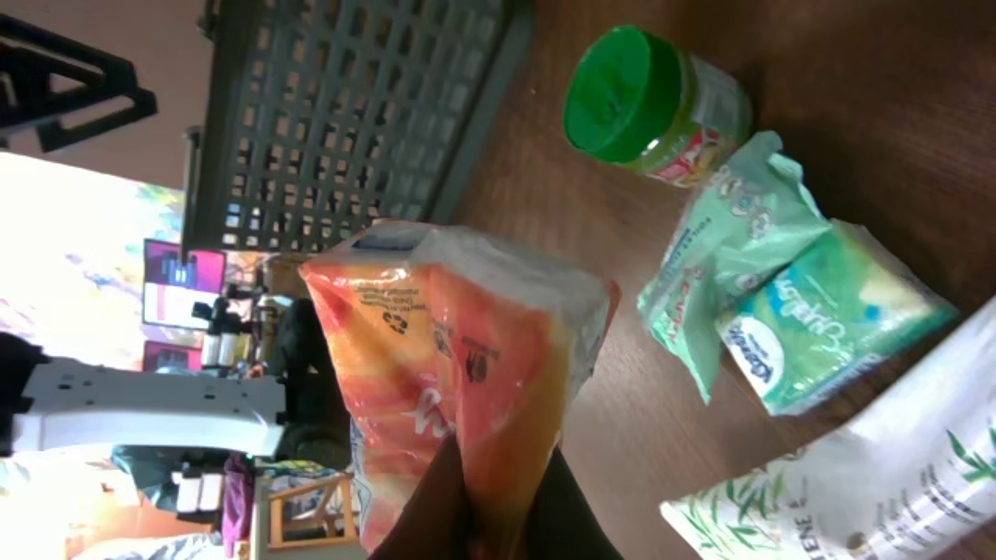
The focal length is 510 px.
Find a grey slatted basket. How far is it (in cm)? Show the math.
Pixel: (358, 84)
Edges: (206, 126), (489, 126)
Size in pixels = 489 − 206 = 283 px
Physical size ≈ 27.8 cm
Distance from the camera = focal length × physical size ÷ size in pixels = 510 × 27.8 ÷ 283 = 50.1 cm
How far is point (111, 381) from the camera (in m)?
0.427
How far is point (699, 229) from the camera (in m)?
0.242
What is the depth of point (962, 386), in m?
0.152
